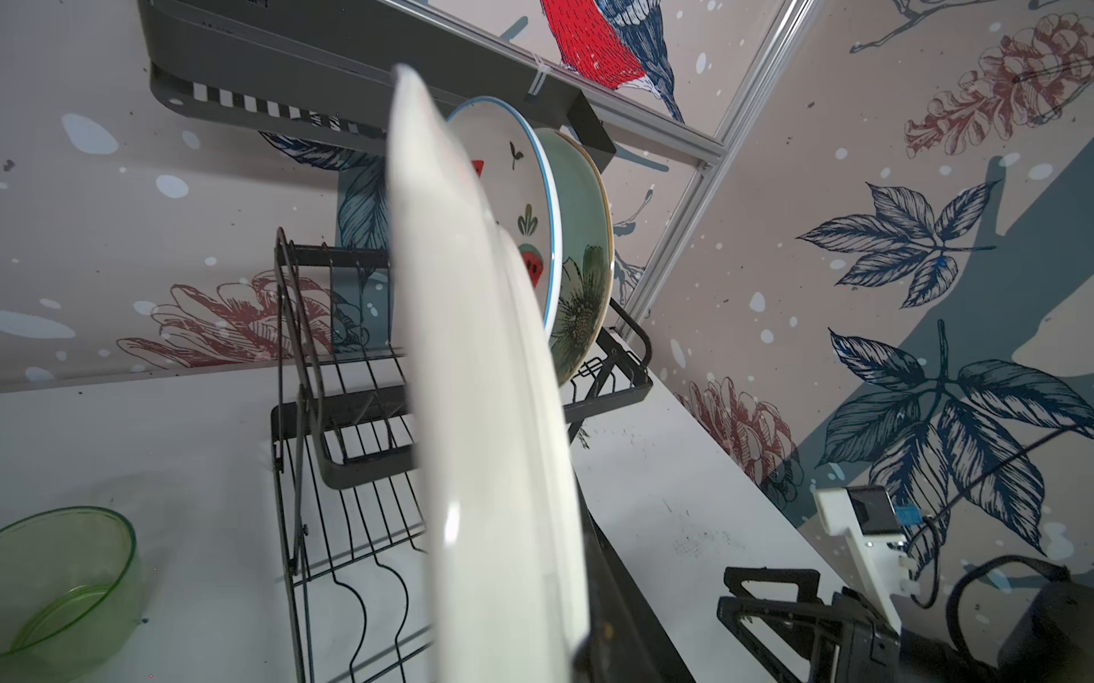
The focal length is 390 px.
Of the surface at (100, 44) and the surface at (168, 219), the surface at (168, 219) is lower.
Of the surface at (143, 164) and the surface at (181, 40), the surface at (181, 40) is higher.
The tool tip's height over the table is 337 millimeters.
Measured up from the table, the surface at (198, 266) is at 113 millimeters.
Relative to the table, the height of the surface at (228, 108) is 323 millimeters.
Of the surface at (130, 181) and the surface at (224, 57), the surface at (224, 57) is higher.
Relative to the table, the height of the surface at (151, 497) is 0 millimeters.
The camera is 426 millimeters above the table.
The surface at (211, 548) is 0 millimeters above the table.
